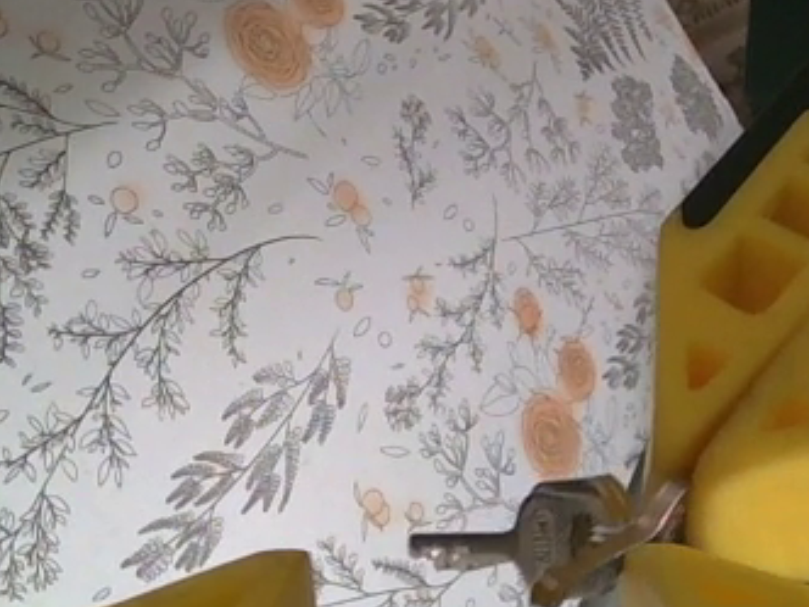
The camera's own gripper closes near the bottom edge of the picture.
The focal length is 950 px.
Lateral offset direction of the key seen at (561,518) relative to the TCP: left or right? Pretty sure it's right.
Along the direction of approach, how far does the key seen at (561,518) lie ahead of the tips? Report lengths in cm. No need to be exact. Approx. 2 cm.
